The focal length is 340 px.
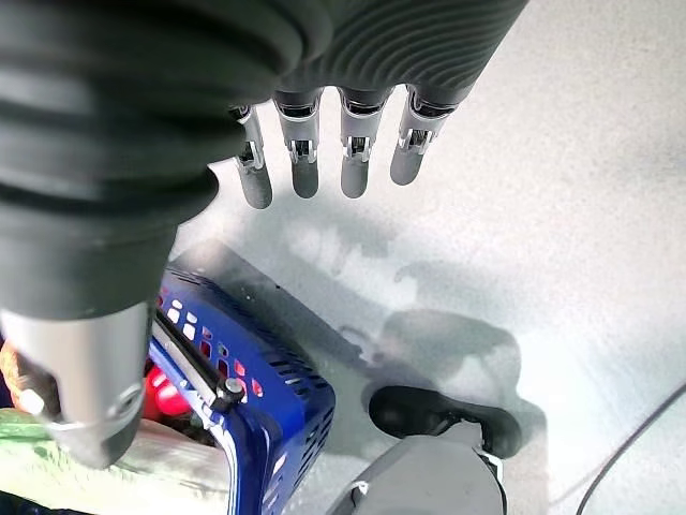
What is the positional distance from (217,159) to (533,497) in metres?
0.602

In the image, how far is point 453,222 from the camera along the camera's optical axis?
0.535 m

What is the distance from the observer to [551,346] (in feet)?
1.570

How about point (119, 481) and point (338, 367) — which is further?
point (338, 367)

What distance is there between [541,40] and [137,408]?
704 mm

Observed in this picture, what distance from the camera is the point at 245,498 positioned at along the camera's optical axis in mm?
229

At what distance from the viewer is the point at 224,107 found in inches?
2.22

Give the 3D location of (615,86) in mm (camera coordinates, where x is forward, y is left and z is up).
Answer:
(485, -413, 268)

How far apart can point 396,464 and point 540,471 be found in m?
0.345

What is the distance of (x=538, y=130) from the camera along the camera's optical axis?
1.682 feet

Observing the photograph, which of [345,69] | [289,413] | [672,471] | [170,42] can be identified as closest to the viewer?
[170,42]

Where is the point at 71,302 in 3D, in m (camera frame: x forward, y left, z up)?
(0.055, 0.041, -0.004)

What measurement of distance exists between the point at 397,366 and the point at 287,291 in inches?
8.81

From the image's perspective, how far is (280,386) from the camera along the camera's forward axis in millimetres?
324

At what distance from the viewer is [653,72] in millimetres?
470

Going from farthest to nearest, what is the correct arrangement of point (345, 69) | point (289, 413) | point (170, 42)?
point (289, 413) > point (345, 69) > point (170, 42)

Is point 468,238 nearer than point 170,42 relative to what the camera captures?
No

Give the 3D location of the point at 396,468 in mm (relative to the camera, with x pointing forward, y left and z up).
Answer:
(252, -51, -142)

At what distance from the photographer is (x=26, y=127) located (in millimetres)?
42

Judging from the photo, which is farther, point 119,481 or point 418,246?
point 418,246

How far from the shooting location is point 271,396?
29.5cm

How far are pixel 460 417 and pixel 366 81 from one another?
47.1 cm

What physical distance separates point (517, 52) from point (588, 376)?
494mm
